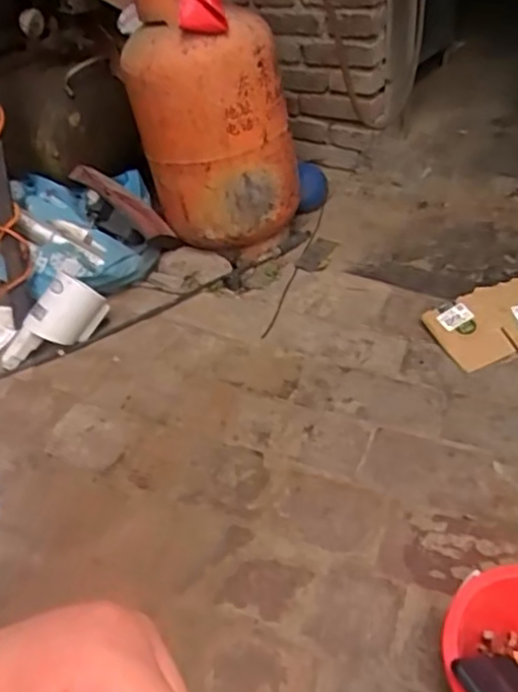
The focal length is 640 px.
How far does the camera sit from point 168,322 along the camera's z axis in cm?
125.2

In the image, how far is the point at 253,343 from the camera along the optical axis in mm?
1204

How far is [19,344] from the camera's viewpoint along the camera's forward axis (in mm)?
1155

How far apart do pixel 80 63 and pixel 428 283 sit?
0.882m

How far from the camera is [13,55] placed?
139.9 centimetres

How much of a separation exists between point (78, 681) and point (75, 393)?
0.992m

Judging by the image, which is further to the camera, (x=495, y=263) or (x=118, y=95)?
(x=118, y=95)

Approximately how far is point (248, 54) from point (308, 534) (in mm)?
828

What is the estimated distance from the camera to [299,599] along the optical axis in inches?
31.85

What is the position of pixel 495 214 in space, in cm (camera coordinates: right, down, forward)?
(53.1, -29.6, 141.5)

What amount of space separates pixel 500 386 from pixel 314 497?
37.7 cm

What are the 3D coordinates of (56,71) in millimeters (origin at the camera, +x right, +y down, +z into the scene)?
(-442, -599, 1361)

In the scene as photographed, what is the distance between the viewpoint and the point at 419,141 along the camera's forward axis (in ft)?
5.123

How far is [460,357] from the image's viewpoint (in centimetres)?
110.9

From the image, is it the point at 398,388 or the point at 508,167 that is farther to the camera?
the point at 508,167

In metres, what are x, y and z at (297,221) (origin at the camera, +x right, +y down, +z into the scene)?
(0.094, -0.304, 1.540)

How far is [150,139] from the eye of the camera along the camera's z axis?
1.248 metres

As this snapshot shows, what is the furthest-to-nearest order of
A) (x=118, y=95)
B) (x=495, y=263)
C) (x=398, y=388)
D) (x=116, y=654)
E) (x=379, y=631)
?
1. (x=118, y=95)
2. (x=495, y=263)
3. (x=398, y=388)
4. (x=379, y=631)
5. (x=116, y=654)

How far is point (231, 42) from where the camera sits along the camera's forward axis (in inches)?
44.04

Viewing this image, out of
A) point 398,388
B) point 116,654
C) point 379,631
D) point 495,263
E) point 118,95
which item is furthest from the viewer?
point 118,95

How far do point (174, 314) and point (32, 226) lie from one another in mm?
350

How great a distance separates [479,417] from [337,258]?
520 millimetres
